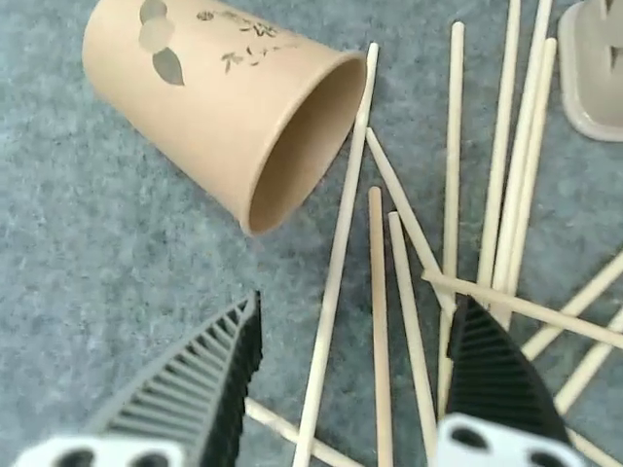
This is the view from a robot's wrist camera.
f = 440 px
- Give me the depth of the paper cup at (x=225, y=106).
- 12.3cm
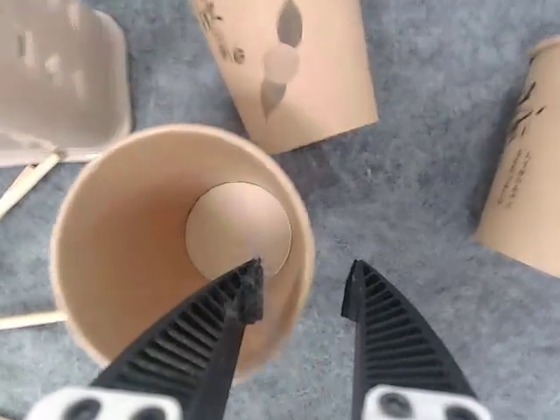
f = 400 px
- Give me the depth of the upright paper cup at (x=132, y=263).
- 16.1cm
